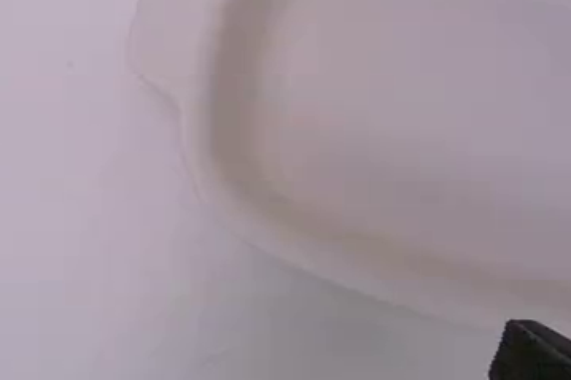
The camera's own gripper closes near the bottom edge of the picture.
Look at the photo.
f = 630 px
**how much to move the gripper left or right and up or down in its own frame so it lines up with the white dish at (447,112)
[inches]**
It's 3.6 inches to the right and 0.8 inches down in the gripper's frame.

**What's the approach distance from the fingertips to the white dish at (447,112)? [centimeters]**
Roughly 14.2 centimeters.

